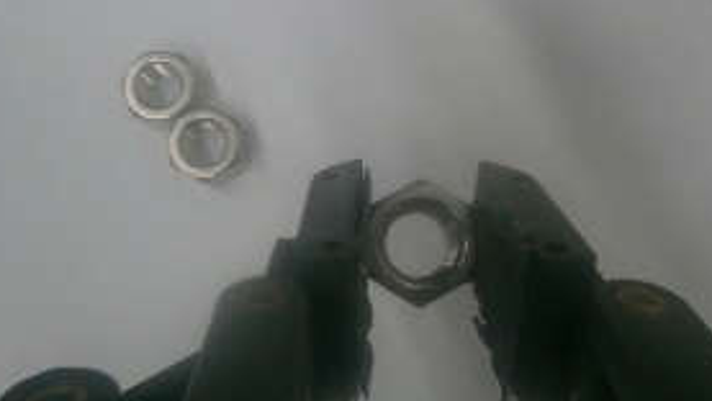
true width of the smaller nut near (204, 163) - 0.022 metres.
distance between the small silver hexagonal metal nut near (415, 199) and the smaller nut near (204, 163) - 0.103 metres.
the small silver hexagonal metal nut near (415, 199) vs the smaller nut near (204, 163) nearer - The small silver hexagonal metal nut.
